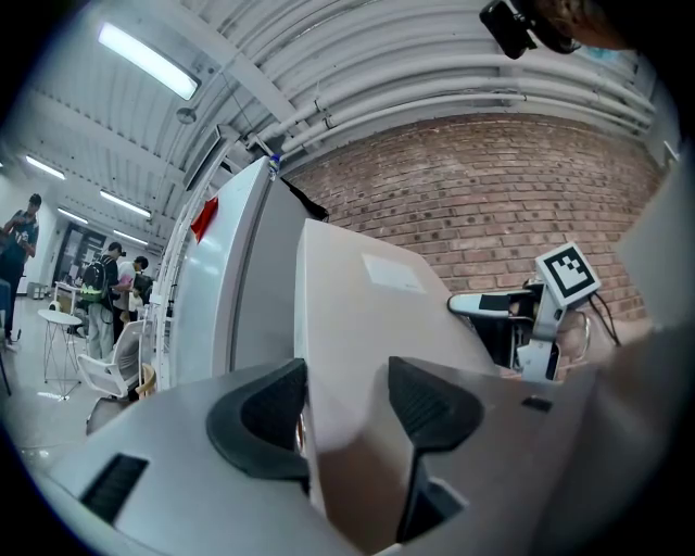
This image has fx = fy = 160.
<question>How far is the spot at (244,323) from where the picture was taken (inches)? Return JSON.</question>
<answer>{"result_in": 13.5}</answer>
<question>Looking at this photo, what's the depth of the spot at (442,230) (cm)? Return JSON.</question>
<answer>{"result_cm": 70.8}</answer>
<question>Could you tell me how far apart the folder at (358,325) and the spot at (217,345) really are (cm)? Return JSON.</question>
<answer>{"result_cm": 32.4}</answer>
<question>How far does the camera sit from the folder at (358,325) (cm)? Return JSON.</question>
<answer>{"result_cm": 11.7}</answer>
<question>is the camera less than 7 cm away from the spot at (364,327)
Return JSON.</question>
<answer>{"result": false}</answer>
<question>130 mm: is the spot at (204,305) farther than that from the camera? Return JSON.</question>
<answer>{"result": true}</answer>
